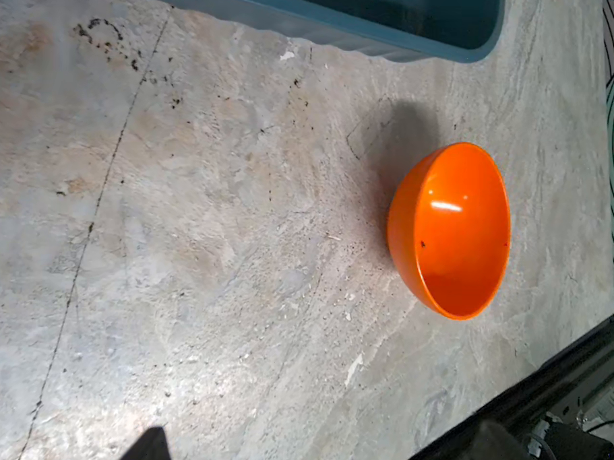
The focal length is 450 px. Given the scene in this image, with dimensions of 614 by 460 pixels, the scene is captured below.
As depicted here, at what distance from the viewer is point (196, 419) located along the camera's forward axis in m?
0.258

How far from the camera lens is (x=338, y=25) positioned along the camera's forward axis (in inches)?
8.22

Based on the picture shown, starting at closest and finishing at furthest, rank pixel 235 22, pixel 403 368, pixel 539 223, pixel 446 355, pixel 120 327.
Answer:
pixel 120 327 < pixel 235 22 < pixel 403 368 < pixel 446 355 < pixel 539 223

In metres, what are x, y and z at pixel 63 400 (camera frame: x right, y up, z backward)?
(-0.110, -0.071, -0.218)

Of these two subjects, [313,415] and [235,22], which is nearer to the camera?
[235,22]

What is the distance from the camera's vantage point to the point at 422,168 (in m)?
0.291

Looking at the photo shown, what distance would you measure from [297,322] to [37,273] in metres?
0.148

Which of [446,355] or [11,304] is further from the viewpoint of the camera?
[446,355]

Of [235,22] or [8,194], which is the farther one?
[235,22]

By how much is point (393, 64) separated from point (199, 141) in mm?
171

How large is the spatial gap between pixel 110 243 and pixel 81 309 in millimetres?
30

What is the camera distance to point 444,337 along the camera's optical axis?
39.2cm

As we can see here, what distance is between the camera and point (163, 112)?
23.5 cm

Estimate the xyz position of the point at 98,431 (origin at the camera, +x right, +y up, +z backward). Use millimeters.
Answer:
(-98, -88, -228)

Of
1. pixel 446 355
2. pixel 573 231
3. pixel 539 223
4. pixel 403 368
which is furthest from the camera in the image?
pixel 573 231

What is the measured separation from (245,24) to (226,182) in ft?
0.283

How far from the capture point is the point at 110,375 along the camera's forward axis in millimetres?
230

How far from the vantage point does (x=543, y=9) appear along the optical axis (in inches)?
18.81

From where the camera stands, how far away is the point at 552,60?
1.616 ft

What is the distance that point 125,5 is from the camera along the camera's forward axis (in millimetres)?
219

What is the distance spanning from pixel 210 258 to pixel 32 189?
91mm

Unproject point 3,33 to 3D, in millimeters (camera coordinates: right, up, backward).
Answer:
(-129, 79, -192)

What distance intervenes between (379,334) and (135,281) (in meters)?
0.185
